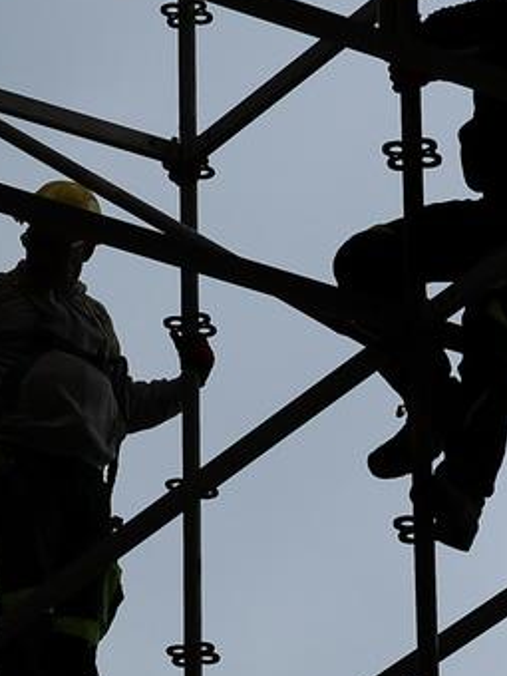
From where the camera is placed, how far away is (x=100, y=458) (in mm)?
14440

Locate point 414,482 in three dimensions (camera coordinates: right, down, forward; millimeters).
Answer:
(435, 390, 13128)

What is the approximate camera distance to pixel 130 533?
13263mm

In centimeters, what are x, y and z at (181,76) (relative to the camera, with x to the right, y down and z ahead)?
(-22, -82, 1523)

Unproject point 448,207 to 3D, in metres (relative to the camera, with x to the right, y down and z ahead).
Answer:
(0.55, -0.37, 13.66)

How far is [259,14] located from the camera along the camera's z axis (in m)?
12.9

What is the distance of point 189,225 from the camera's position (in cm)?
1510

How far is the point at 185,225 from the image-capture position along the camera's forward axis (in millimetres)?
14825

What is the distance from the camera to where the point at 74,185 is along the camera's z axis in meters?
14.9

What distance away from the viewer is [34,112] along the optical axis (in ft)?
49.6

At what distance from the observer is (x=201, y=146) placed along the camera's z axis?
1534 cm

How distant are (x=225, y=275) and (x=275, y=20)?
693 millimetres

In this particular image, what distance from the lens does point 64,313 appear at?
14.5 m
